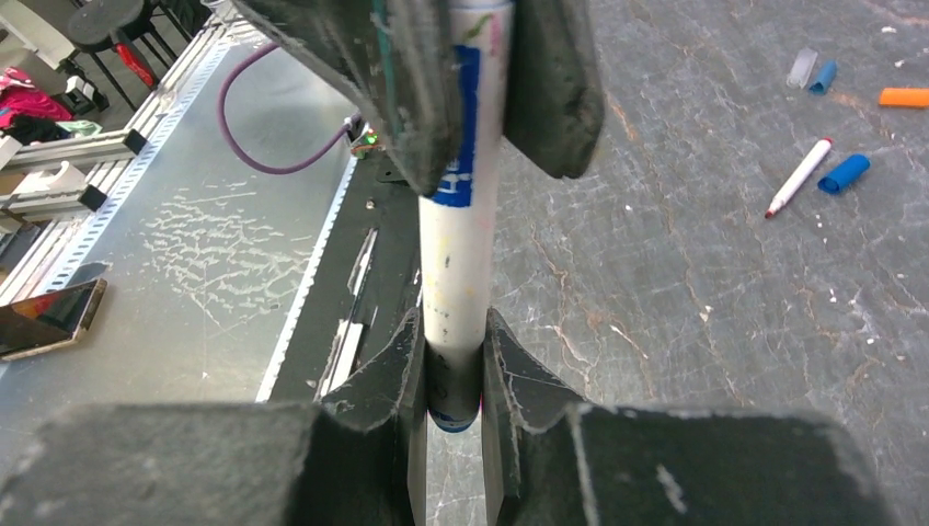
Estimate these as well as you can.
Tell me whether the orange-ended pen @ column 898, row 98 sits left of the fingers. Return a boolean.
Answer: False
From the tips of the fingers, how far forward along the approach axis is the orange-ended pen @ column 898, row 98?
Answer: 25 cm
